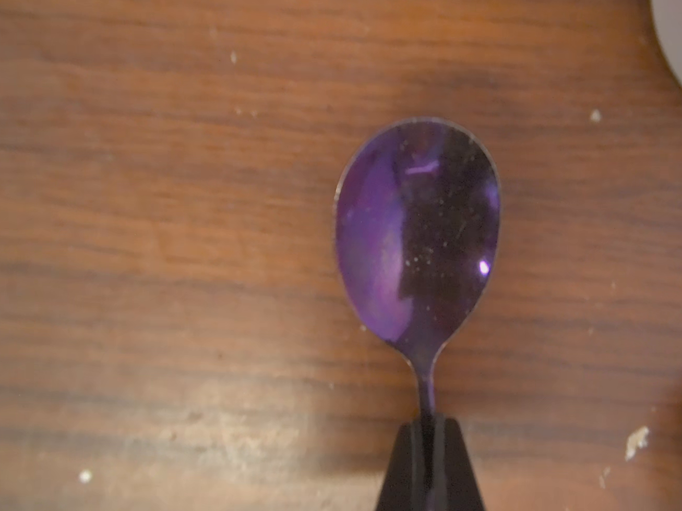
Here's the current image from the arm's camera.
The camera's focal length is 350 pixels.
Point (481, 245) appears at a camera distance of 76 millimetres.
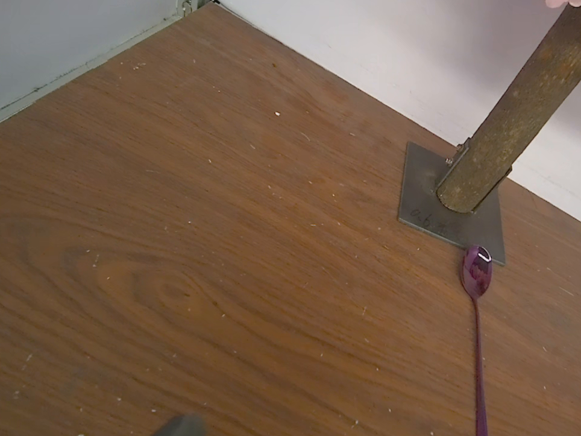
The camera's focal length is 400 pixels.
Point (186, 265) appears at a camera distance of 371 millimetres.
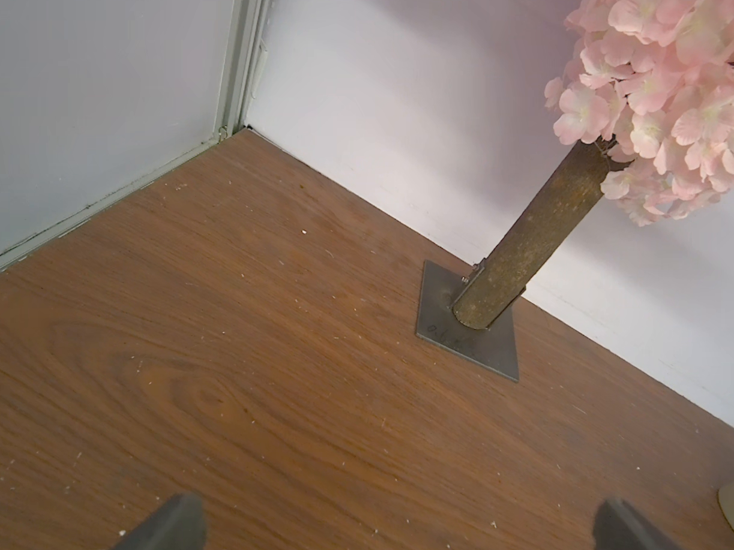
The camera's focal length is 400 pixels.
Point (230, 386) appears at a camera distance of 362 millimetres.
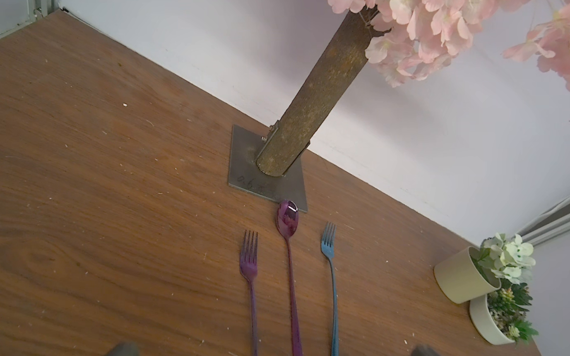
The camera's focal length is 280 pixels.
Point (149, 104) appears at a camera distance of 470 millimetres.
